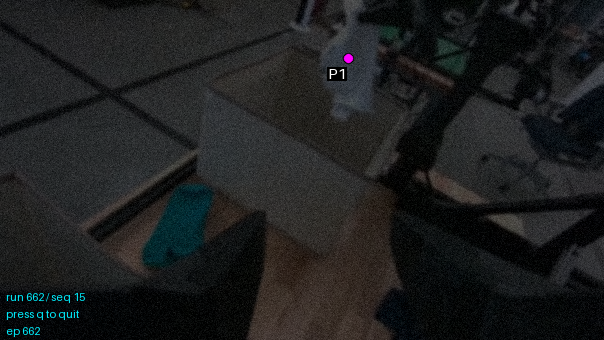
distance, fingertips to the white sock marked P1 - 39.4 cm
